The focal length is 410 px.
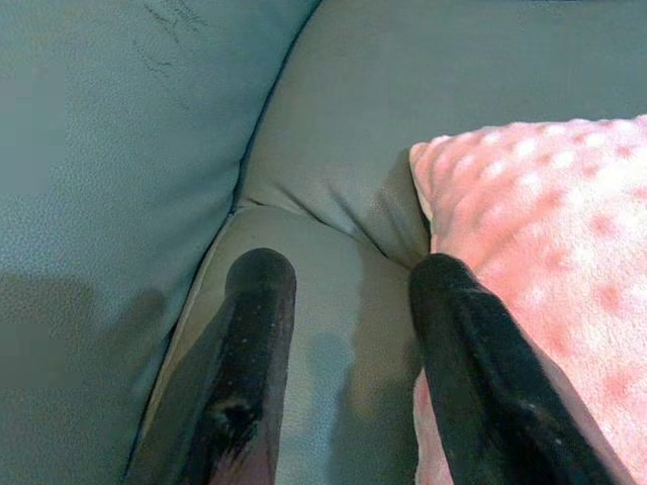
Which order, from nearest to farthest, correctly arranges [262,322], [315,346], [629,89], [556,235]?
[262,322] < [556,235] < [315,346] < [629,89]

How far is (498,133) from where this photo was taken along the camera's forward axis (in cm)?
21.3

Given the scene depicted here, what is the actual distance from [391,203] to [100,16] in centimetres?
18.2

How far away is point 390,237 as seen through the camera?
0.254 meters

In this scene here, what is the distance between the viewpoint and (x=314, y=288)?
0.223m

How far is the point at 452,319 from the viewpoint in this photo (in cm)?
7.6

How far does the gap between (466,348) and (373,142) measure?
8.88 inches

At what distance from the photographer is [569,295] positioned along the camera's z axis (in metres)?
0.131

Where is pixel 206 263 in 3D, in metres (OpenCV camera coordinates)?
(-0.068, 0.012, 0.232)

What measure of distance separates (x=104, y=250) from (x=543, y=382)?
17.5 centimetres

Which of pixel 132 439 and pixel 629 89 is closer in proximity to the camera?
pixel 132 439

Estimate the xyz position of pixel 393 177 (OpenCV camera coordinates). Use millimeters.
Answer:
(42, -42, 264)

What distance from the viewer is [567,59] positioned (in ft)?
1.006

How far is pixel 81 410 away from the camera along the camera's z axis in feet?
0.529

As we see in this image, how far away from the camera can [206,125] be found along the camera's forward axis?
9.31 inches

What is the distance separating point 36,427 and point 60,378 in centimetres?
1.8

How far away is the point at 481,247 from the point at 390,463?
3.98 inches

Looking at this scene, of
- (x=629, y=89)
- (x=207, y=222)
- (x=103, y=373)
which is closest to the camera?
(x=103, y=373)

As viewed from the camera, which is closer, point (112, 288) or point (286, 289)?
point (286, 289)

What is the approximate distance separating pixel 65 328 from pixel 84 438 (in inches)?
1.76

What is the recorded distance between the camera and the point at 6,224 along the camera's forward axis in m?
0.153

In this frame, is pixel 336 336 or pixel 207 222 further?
pixel 207 222

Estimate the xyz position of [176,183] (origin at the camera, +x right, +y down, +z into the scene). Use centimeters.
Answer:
(-7.9, -3.1, 21.4)
